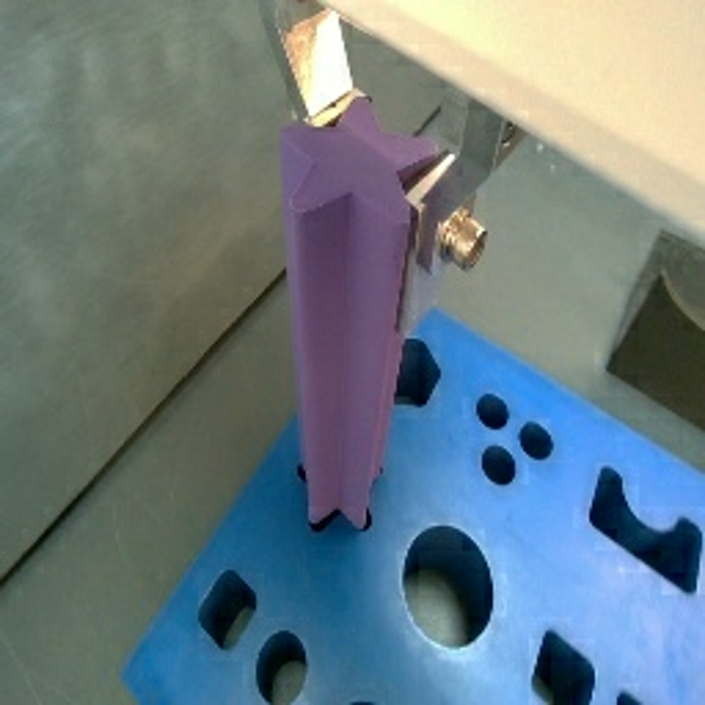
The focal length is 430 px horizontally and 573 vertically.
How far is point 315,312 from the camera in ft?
0.419

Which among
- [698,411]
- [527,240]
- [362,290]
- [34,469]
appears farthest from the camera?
[527,240]

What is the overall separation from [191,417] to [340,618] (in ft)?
0.537

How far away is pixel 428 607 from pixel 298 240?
0.629ft

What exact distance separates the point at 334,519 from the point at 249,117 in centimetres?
25.0

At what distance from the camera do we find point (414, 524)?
219 millimetres

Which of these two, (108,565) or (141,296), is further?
(141,296)

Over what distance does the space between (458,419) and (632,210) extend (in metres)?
0.302

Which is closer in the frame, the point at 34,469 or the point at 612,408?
the point at 34,469

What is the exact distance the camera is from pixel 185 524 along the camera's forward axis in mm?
270

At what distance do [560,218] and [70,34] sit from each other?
0.406 m

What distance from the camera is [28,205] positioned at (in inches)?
9.96

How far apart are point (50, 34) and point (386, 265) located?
268mm

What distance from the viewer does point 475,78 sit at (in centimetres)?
7.1

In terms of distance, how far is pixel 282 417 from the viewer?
1.008 feet

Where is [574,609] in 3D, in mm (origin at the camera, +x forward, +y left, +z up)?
(199, -107, -89)

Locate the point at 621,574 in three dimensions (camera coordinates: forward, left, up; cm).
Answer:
(20.7, -13.4, -7.9)

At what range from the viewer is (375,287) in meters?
0.120

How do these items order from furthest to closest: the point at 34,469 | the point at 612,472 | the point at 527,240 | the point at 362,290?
1. the point at 527,240
2. the point at 34,469
3. the point at 612,472
4. the point at 362,290

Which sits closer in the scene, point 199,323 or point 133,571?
point 133,571

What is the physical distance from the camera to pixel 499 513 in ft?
0.727

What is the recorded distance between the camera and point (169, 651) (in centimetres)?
19.2

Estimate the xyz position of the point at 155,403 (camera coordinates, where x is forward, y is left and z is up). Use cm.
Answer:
(30.3, 13.3, -2.5)
